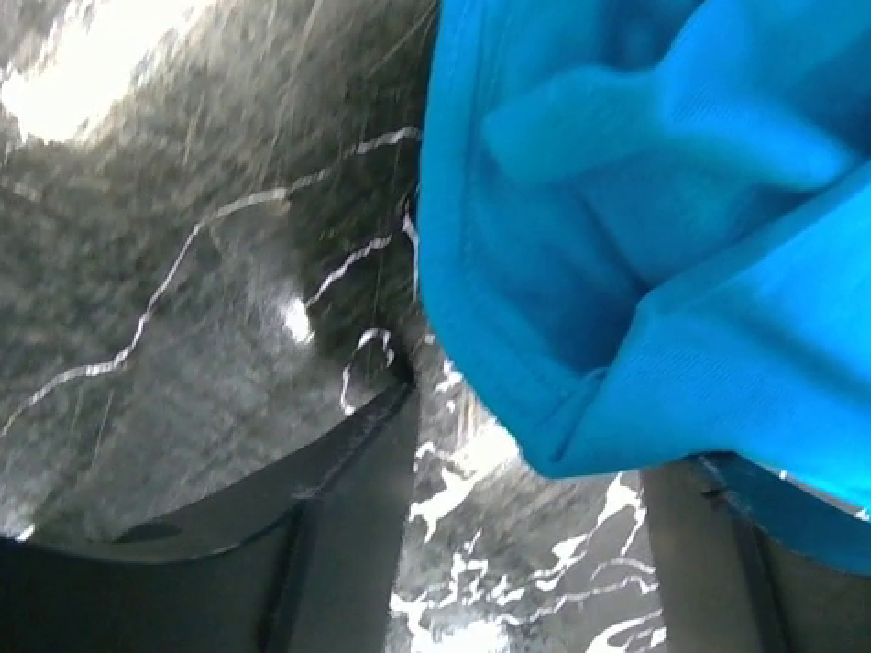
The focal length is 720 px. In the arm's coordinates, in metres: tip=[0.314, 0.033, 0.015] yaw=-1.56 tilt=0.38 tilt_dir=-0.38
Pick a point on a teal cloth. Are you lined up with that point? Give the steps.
Teal cloth: at (771, 149)
Spot straight below the gripper: (525, 414)
Gap right in the image ≈ 0.033 m
Gap up in the image ≈ 0.062 m
Image right, in the arm's axes = (cos(yaw), sin(yaw)) = (cos(-1.56), sin(-1.56)) = (0.011, -1.000)
Image up, in the arm's axes = (-sin(yaw), cos(yaw)) = (1.000, 0.011)
Move = gap right × image right + gap up × image up = 0.033 × (0.011, -1.000) + 0.062 × (1.000, 0.011) = (0.062, -0.032) m
Goal = tip + move = (0.314, 0.033) + (0.062, -0.032) = (0.376, 0.001) m
Length of the move = √(0.062² + (-0.032)²) = 0.070 m
Lined up (within 0.02 m)? 0.070 ≥ 0.02, so no
